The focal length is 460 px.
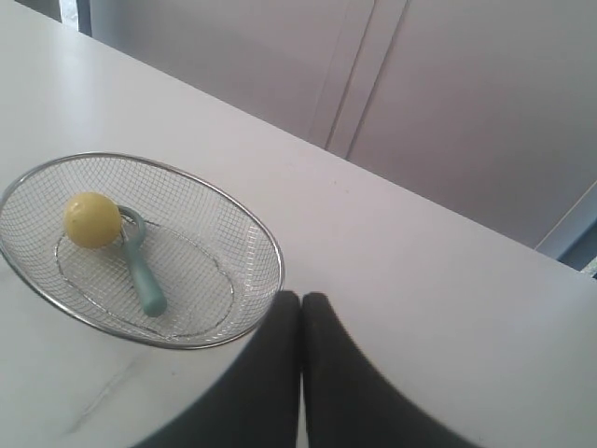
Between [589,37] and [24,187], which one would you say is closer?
[24,187]

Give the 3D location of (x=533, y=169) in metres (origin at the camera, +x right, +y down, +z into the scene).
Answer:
(0.561, -0.083, 1.103)

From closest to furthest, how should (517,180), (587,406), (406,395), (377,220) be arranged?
(406,395), (587,406), (377,220), (517,180)

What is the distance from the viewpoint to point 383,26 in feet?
3.462

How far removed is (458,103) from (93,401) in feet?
3.177

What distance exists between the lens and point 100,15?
1.419 m

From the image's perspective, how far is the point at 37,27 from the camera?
846 mm

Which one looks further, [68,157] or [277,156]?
[277,156]

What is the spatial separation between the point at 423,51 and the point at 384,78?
0.114m

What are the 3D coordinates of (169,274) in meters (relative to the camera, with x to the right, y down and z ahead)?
(-0.146, 0.081, 0.525)

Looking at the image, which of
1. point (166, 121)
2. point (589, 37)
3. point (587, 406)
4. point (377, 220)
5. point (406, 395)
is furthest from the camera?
point (589, 37)

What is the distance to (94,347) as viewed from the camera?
0.451 meters

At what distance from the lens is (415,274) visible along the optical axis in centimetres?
61.7

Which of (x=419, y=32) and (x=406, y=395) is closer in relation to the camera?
(x=406, y=395)

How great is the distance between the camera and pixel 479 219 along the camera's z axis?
1254 mm

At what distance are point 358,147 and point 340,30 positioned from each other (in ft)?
1.066

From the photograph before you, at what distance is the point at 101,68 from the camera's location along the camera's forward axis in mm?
799

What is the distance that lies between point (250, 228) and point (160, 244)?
112 mm

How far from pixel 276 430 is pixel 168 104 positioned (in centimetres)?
76.3

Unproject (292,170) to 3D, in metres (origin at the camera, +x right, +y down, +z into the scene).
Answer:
(-0.008, -0.053, 0.718)

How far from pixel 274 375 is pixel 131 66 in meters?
0.845

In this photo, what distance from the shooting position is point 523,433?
0.489 m

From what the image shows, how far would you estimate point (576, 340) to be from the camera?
598 millimetres
